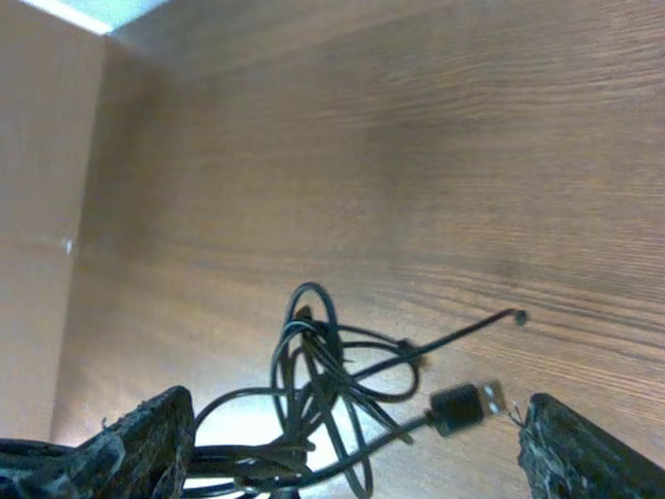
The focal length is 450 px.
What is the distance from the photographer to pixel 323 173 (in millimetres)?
476

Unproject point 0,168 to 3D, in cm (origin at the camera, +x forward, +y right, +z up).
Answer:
(80.6, -56.8, 13.9)

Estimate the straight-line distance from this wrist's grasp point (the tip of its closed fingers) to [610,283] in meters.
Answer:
0.262

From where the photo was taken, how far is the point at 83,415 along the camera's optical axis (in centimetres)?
79.8

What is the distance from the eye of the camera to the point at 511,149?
34.1 cm

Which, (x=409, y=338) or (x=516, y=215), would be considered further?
(x=409, y=338)

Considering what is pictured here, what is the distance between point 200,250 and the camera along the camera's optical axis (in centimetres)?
61.5

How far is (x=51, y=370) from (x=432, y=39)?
0.889 m

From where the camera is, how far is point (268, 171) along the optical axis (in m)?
0.539

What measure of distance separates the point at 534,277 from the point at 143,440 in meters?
0.303

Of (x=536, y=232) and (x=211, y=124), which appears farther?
(x=211, y=124)

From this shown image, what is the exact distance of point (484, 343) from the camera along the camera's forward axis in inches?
13.37

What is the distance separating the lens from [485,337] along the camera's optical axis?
0.339 m

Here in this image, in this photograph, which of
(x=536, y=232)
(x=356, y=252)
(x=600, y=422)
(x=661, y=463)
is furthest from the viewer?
(x=356, y=252)

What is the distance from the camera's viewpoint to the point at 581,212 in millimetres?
302

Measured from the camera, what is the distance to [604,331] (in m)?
0.285

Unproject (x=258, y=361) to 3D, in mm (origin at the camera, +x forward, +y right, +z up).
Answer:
(512, -82, -125)

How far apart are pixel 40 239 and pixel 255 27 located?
1.884 feet

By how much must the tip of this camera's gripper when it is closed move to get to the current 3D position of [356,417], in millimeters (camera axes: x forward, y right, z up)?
(312, 16, -118)

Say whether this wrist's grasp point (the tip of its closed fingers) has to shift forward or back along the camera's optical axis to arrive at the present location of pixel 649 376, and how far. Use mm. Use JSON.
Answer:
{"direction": "forward", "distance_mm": 171}

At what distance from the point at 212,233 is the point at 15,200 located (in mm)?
463

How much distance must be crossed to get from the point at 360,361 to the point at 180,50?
22.76 inches

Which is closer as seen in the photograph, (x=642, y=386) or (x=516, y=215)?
(x=642, y=386)

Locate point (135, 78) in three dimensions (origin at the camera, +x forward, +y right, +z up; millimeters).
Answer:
(817, -348, 303)

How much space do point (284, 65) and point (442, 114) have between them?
0.784 feet

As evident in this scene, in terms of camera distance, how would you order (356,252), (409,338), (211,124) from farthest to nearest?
(211,124)
(356,252)
(409,338)

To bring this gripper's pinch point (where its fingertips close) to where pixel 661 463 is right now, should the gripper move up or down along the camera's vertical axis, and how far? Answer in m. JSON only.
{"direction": "down", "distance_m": 0.095}
